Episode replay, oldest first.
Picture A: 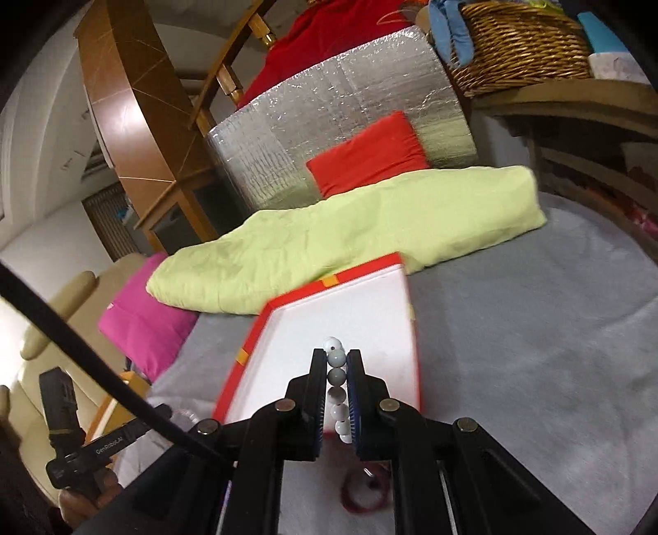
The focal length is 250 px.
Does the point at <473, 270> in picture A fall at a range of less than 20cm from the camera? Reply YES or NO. NO
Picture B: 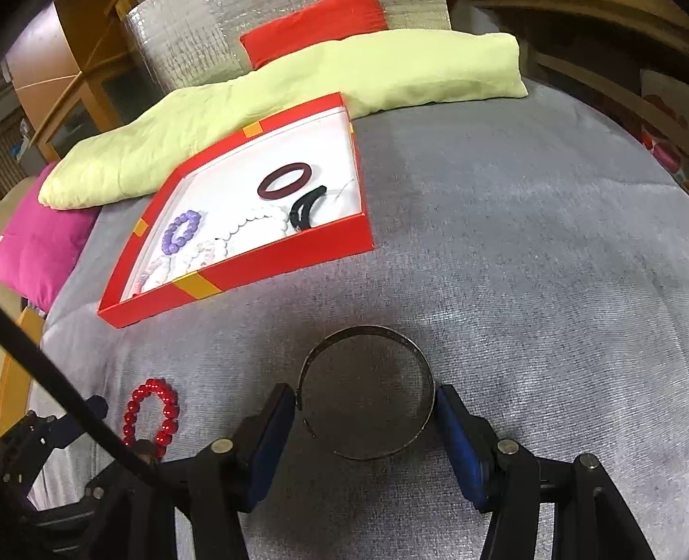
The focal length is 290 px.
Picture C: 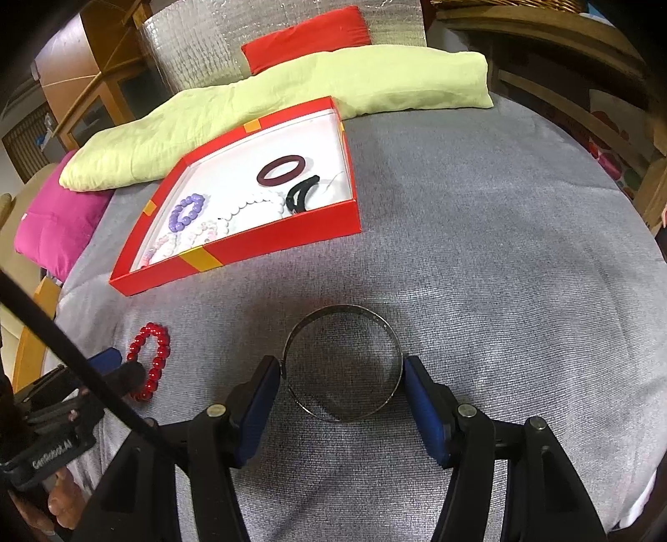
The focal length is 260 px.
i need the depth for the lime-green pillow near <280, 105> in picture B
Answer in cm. about 35cm
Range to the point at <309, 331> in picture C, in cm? about 14cm
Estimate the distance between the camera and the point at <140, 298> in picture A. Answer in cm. about 59cm
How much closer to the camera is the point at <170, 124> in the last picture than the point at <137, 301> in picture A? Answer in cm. 27cm
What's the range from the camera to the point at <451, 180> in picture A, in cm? about 37cm
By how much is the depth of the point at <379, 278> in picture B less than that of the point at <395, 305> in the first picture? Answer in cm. 16cm
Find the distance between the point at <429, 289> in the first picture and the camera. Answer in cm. about 33cm
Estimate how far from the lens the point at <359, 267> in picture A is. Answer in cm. about 40cm
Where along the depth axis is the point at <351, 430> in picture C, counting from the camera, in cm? about 11cm
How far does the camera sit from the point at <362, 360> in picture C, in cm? about 13cm
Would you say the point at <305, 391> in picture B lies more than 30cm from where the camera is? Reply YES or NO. NO
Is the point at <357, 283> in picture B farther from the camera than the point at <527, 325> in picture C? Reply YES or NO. YES
